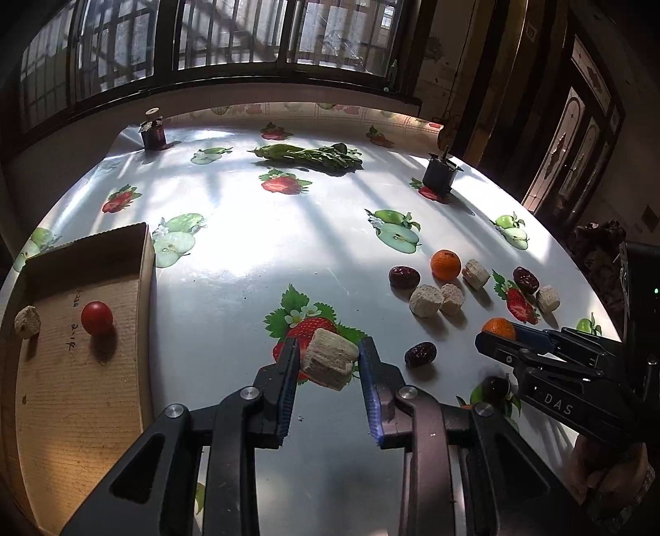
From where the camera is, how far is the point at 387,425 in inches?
2.54

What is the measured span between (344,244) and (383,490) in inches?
9.11

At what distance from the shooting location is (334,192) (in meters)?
0.347

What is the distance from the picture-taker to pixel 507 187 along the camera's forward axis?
125.1 cm

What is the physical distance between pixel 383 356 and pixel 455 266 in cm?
13.1

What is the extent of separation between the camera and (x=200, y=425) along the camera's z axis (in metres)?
0.062

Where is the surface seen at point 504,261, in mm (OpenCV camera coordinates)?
(262, -24, 312)

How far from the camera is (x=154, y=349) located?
6.18 inches

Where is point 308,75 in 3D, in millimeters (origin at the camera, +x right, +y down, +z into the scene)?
(-100, -996, 954)

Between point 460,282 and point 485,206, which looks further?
point 485,206

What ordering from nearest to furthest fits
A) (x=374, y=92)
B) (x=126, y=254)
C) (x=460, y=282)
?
(x=126, y=254), (x=460, y=282), (x=374, y=92)

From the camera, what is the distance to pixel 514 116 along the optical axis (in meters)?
0.873

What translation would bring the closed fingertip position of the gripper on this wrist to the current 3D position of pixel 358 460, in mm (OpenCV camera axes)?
(20, 83, 1)

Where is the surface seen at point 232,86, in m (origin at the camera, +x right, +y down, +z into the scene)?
(-0.436, -0.867, 0.846)

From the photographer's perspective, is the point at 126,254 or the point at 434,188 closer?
the point at 126,254

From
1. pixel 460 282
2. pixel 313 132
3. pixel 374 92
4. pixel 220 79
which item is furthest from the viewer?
pixel 374 92

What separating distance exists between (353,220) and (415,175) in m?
0.254

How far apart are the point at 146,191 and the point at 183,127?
0.306 m

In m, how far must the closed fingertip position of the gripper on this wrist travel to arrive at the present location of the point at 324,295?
0.093

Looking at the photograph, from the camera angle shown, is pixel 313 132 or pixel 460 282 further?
pixel 313 132

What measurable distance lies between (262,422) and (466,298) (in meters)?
0.250

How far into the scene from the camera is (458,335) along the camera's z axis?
213mm

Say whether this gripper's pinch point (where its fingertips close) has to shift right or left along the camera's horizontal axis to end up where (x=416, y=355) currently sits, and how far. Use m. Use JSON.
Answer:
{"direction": "right", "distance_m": 0.066}

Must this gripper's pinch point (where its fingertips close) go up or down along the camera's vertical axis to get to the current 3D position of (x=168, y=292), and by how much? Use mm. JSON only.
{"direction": "up", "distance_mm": 22}

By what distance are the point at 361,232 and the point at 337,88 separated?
1.103m

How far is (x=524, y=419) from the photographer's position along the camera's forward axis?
154mm

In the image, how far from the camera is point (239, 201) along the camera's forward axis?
30.1 centimetres
